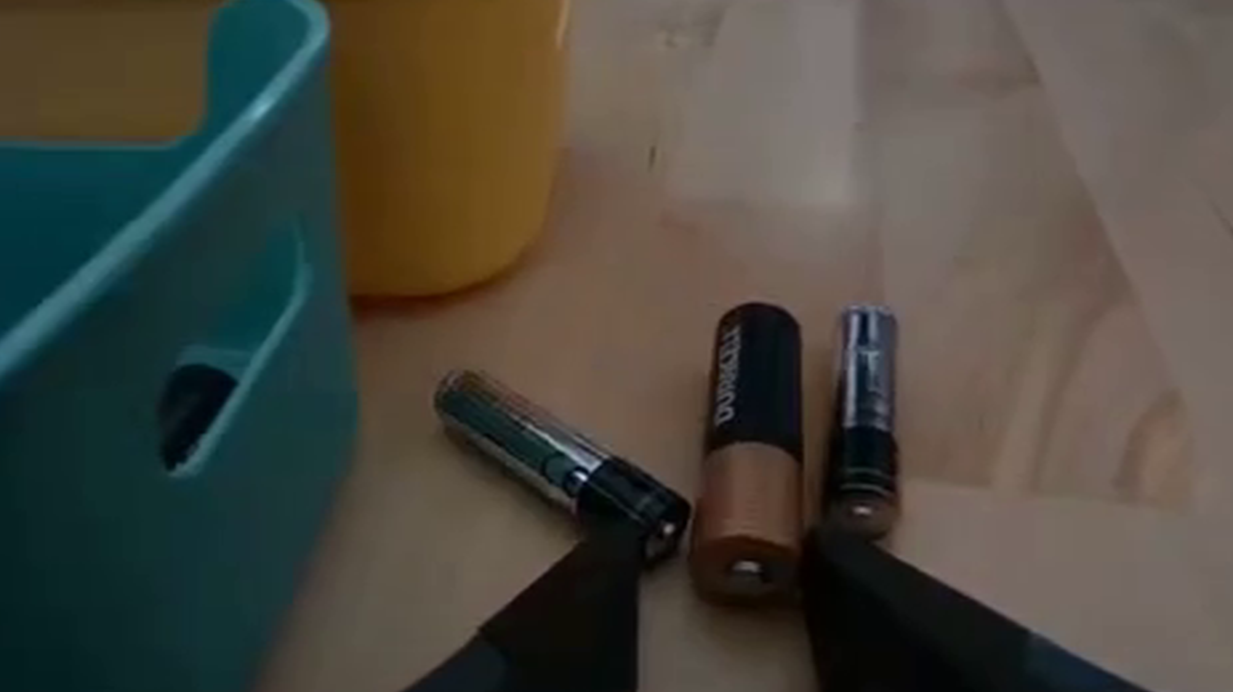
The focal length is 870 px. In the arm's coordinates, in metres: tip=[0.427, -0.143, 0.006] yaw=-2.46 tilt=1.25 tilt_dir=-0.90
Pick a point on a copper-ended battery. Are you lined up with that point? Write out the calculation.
Copper-ended battery: at (749, 443)
Where the gripper would land, going straight down: (719, 561)
Gap right in the image ≈ 0.004 m
Gap up in the image ≈ 0.014 m
Image right, in the arm's axes = (cos(yaw), sin(yaw)) = (cos(-2.46), sin(-2.46)) = (-0.777, -0.630)
Image up, in the arm's axes = (-sin(yaw), cos(yaw)) = (0.630, -0.777)
Move = gap right · image right + gap up · image up = 0.004 · (-0.777, -0.630) + 0.014 · (0.630, -0.777) = (0.006, -0.013) m
Target = tip + move = (0.427, -0.143) + (0.006, -0.013) = (0.433, -0.156) m
Distance to move = √(0.006² + (-0.013)²) = 0.014 m
Lined up (within 0.02 m)? 0.014 < 0.02, so yes
